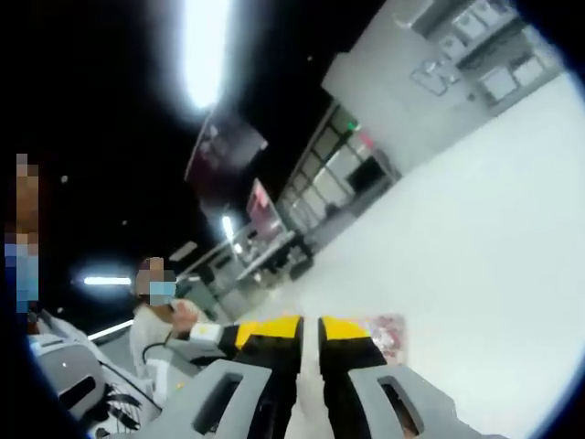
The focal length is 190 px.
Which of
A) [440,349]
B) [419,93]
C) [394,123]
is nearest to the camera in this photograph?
[440,349]

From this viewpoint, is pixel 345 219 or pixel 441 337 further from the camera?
pixel 345 219

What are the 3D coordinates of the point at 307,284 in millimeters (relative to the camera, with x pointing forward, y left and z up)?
(482, -5, -146)

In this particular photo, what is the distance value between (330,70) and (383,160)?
2.13 m

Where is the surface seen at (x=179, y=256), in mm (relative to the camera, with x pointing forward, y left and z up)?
(4139, 3207, -726)

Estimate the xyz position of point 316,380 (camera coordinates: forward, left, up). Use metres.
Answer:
(0.141, -0.011, -0.144)

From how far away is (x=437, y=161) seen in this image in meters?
0.71

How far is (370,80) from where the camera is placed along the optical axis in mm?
2517

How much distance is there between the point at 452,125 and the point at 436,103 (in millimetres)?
423

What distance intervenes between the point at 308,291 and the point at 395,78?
3502 millimetres

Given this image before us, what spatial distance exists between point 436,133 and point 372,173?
151.7cm

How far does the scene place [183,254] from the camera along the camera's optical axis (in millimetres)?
4181

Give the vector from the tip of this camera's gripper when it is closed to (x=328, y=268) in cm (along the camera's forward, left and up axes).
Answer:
(37.1, -4.9, -5.1)

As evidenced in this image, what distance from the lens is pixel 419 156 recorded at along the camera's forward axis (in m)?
2.67

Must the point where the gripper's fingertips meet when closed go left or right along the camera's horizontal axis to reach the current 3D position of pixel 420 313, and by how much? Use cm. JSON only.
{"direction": "right", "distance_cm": 9.1}

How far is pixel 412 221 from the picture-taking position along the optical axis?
0.35 meters

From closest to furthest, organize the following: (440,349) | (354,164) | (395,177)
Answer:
(440,349) → (395,177) → (354,164)

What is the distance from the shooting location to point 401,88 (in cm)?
225.8

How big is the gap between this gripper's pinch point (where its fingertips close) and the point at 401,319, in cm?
8.7

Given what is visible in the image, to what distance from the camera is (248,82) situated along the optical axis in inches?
90.99

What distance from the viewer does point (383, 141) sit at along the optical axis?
3009mm

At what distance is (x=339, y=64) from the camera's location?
8.812 ft

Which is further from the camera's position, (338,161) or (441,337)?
(338,161)

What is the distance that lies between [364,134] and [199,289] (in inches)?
194.99

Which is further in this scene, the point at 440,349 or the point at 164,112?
the point at 164,112

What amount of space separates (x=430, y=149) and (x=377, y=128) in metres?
1.02

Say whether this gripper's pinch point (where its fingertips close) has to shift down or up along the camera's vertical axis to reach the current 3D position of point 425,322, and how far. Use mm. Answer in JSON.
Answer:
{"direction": "down", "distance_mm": 23}
